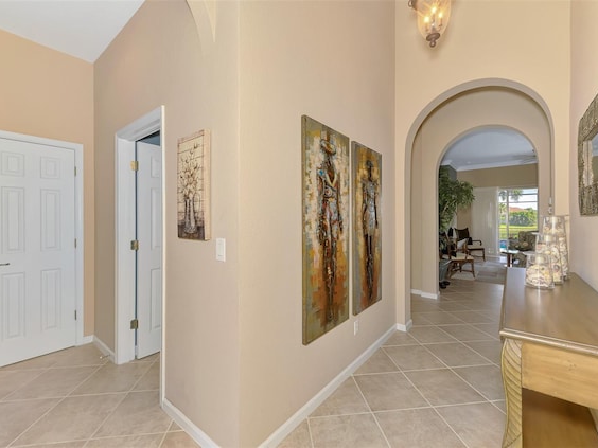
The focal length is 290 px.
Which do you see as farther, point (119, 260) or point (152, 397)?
point (119, 260)

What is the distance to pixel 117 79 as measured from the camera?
284 cm

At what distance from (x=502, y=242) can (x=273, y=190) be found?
10323 mm

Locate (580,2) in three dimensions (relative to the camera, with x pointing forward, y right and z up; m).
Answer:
(2.13, 2.06, 1.62)

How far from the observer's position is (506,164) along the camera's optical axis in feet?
29.2

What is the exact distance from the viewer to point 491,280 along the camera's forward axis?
242 inches

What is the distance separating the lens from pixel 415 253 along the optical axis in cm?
499

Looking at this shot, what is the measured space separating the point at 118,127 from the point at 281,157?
1958 mm

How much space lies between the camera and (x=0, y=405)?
2183 mm

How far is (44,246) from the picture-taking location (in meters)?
3.00

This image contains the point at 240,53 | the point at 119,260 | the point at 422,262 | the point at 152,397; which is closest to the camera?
the point at 240,53

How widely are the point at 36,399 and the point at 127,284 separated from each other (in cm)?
100

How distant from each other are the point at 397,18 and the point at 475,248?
24.0ft

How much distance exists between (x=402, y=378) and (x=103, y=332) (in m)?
2.97

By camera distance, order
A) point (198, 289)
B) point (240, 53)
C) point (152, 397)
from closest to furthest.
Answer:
point (240, 53)
point (198, 289)
point (152, 397)

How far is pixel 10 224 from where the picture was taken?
281 cm

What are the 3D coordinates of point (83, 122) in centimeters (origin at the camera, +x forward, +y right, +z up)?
(328, -237, 112)

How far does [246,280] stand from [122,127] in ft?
6.92

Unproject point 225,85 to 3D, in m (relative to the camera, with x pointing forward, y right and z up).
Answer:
(1.58, -0.39, 0.74)

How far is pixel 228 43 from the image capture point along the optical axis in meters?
1.56

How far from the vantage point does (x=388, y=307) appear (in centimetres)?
322

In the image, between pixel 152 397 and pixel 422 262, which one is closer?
pixel 152 397

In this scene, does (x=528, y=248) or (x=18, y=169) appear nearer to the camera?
(x=18, y=169)
